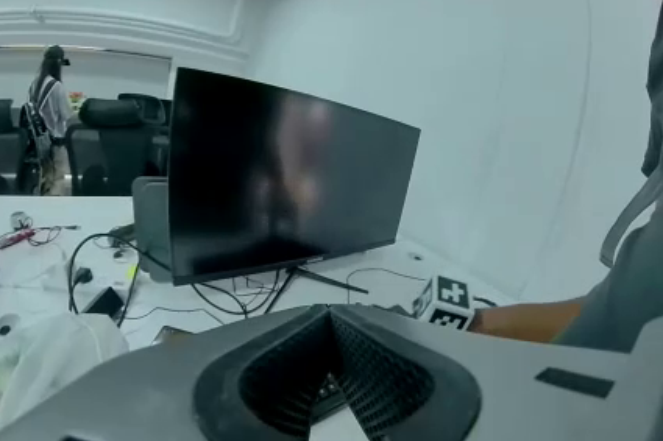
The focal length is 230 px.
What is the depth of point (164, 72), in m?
2.62
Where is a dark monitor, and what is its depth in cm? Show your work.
Location: (281, 183)
Edge pixels: (275, 268), (300, 92)
Size in pixels = √((300 − 275)² + (268 − 92)²) = 178 px
Real size ≈ 36.1 cm
Distance = focal length × real size / size in pixels = 230 × 36.1 / 178 = 46.6 cm
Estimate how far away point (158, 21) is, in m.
2.01
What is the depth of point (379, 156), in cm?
57.9
